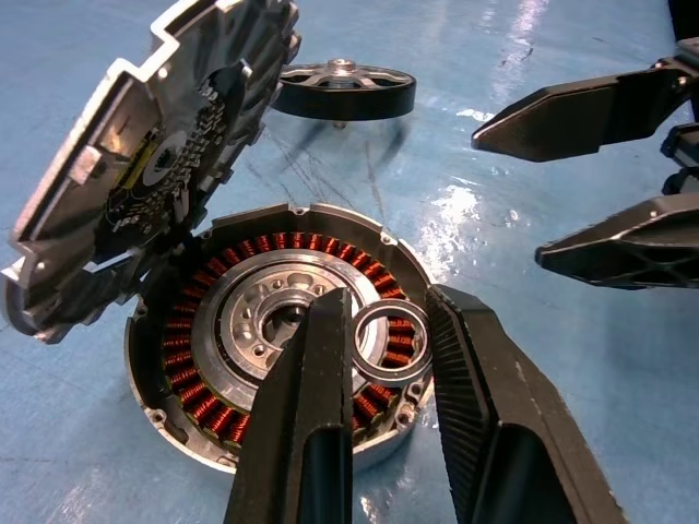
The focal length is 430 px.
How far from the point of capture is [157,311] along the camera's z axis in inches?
5.27

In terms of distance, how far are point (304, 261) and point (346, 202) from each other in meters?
0.074

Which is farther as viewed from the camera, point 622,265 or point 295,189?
point 295,189

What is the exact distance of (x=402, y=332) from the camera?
0.447 ft

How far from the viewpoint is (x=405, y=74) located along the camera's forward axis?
245mm

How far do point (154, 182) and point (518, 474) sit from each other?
99 mm

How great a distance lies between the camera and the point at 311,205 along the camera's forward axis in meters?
0.160

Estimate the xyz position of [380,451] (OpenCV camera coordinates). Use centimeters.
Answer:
(0.9, 5.3, 12.0)

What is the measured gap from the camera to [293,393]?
0.227 feet

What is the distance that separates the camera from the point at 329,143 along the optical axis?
244mm

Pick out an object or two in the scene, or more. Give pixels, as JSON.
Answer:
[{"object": "small thin ring", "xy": [389, 341]}]

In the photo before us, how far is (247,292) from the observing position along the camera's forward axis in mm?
140

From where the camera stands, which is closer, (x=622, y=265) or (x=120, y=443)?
(x=622, y=265)

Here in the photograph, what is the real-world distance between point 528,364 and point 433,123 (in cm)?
21.9

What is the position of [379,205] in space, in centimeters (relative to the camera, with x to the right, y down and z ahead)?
(1.5, -2.8, 21.3)

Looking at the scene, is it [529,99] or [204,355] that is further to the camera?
[529,99]

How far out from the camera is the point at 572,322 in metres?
0.175

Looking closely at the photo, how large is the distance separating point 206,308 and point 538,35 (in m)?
0.352
